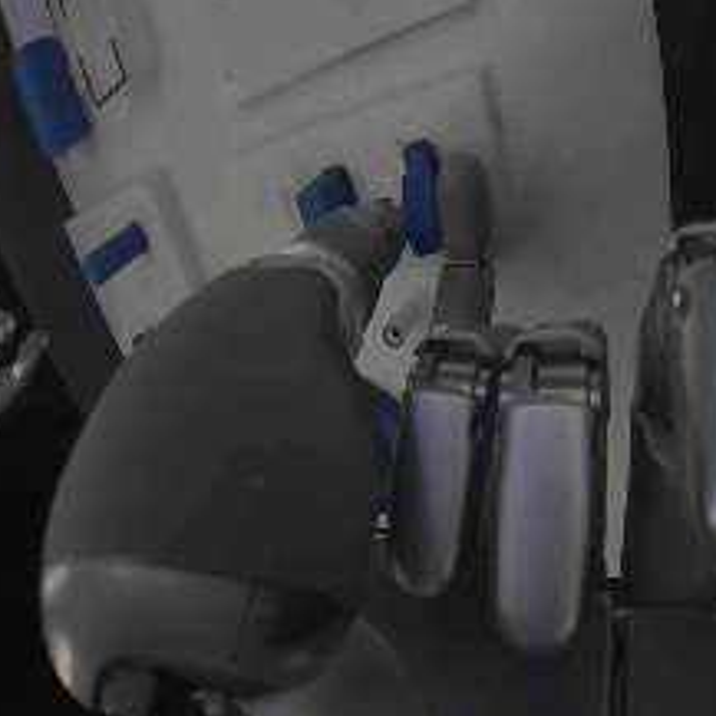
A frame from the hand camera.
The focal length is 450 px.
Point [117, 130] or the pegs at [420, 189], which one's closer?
pegs at [420, 189]
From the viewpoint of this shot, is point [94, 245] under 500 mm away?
yes
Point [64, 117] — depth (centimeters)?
22.2
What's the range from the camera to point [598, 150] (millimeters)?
114
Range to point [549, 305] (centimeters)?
14.9
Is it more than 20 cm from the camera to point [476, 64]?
no
